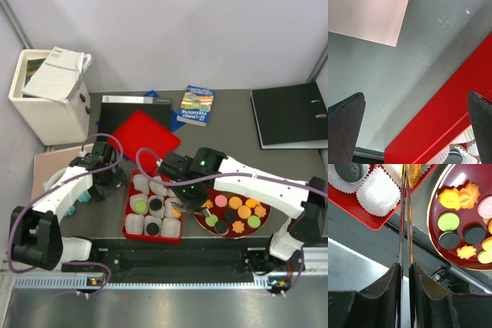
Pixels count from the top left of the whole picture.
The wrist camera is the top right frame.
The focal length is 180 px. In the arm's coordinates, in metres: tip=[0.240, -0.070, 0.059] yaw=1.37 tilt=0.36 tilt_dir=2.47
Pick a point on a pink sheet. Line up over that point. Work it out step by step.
Pink sheet: at (362, 0)
Where the gripper would land: (408, 67)
Error right in the image ≈ -0.035 m
Error up in the image ≈ 0.071 m
Image right, in the arm's axes = (cos(yaw), sin(yaw)) = (cos(1.37), sin(1.37)) = (0.199, 0.980)
Image up, in the arm's axes = (-sin(yaw), cos(yaw)) = (-0.980, 0.199)
Move = error right × image right + error up × image up = -0.035 × (0.199, 0.980) + 0.071 × (-0.980, 0.199) = (-0.077, -0.020) m
New position = tip + move = (0.240, -0.070) + (-0.077, -0.020) = (0.163, -0.090) m
Distance to move = √((-0.077)² + (-0.020)²) = 0.080 m
Lined up to begin with (within 0.02 m)? 0.080 ≥ 0.02, so no
